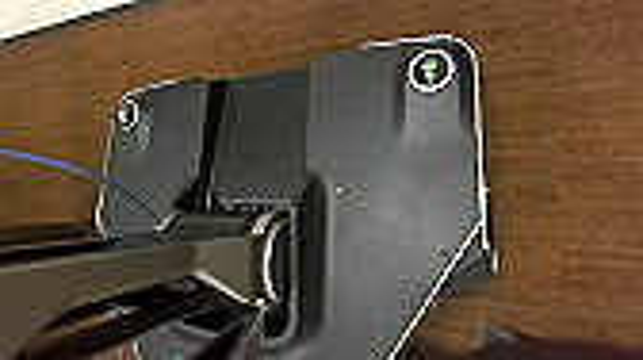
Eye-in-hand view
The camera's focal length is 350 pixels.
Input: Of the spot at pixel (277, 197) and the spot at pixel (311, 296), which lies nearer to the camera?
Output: spot at pixel (311, 296)
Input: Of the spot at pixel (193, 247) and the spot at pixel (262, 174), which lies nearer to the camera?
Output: spot at pixel (193, 247)
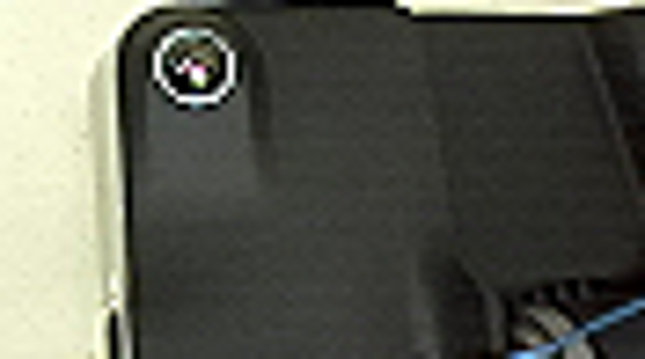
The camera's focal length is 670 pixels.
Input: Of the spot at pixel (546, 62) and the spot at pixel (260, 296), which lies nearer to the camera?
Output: spot at pixel (260, 296)
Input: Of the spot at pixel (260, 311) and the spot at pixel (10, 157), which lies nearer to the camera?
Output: spot at pixel (260, 311)
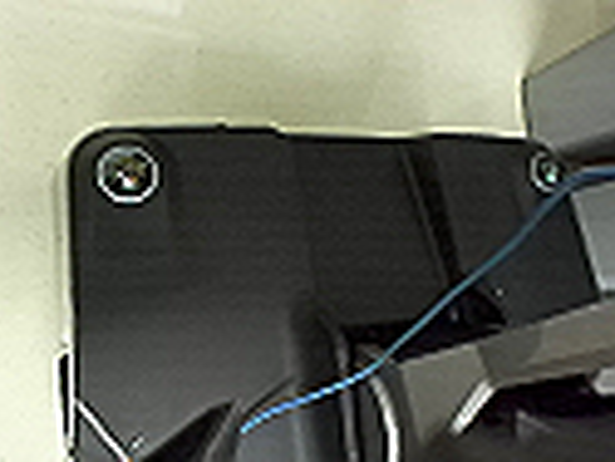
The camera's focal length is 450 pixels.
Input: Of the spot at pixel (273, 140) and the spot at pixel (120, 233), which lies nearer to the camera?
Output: spot at pixel (120, 233)
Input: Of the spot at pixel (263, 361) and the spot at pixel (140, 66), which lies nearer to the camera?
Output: spot at pixel (263, 361)
